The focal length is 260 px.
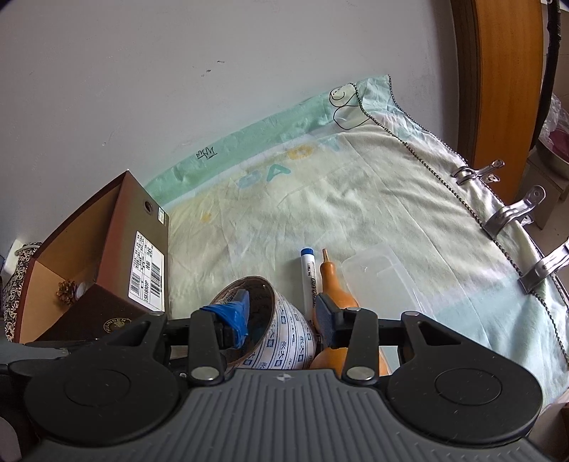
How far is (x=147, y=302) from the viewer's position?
0.260 m

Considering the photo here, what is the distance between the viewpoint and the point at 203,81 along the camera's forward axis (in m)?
0.327

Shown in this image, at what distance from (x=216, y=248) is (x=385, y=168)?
9.22 inches

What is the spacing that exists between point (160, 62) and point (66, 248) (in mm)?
371

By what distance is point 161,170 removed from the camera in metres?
0.409

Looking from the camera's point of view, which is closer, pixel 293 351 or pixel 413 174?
pixel 293 351

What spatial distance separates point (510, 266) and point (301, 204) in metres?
0.245

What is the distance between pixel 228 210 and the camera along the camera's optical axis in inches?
14.21

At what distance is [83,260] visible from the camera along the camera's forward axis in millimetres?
406

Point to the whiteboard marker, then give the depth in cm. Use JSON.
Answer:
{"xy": [308, 277], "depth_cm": 25.7}

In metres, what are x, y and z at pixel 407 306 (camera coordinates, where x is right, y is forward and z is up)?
(0.106, 0.207, -0.064)

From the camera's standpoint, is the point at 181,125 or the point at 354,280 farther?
the point at 181,125

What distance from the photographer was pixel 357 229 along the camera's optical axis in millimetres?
273

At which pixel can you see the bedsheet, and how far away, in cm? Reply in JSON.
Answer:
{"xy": [355, 198], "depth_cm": 29.7}

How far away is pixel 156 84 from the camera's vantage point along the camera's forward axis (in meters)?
0.309

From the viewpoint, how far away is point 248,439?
3.6cm

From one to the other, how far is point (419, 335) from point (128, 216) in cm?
33.1

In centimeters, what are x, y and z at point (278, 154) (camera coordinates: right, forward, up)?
(-1.1, 39.9, 12.1)

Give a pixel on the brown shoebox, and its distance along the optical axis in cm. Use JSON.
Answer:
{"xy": [106, 256], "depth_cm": 22.8}

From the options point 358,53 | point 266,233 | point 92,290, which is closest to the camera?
point 92,290

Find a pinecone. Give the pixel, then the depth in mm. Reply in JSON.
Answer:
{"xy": [67, 291], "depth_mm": 357}

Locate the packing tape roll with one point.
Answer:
(277,341)
